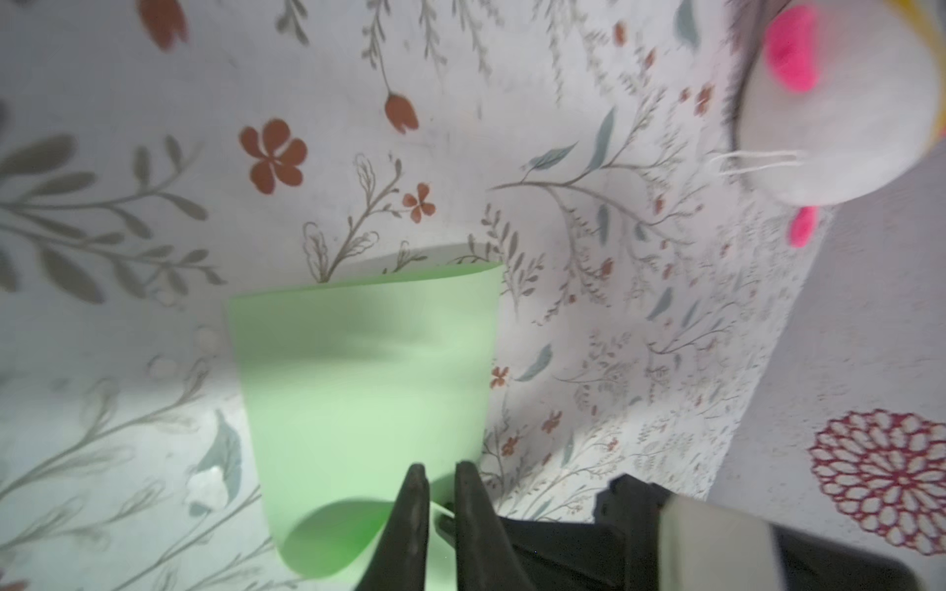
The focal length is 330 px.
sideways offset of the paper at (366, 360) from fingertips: left: 1 inch
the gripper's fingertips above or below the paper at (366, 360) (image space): below
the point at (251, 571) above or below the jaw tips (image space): below
